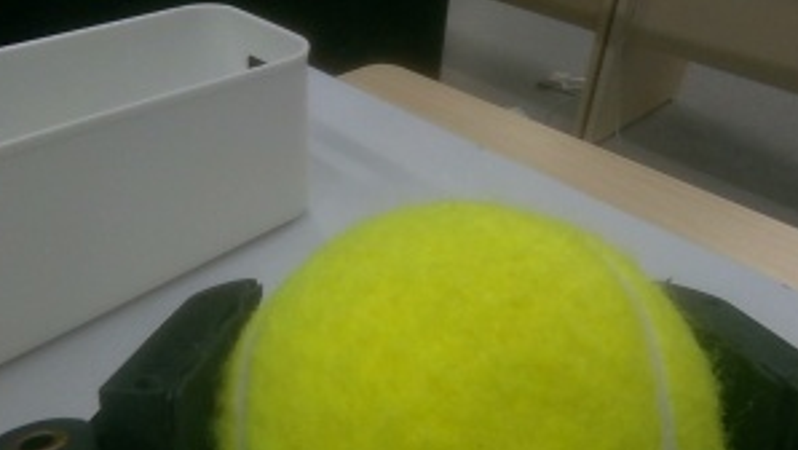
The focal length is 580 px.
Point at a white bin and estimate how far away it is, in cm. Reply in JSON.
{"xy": [57, 164], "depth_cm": 21.6}
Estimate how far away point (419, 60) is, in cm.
132.1
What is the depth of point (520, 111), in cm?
185.7
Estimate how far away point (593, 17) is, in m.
1.518
